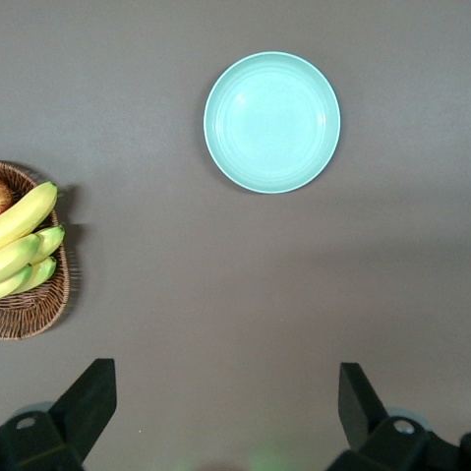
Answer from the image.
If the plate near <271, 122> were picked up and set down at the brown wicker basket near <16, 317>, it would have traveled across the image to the left.
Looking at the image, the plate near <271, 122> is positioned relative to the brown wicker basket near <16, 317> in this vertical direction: up.
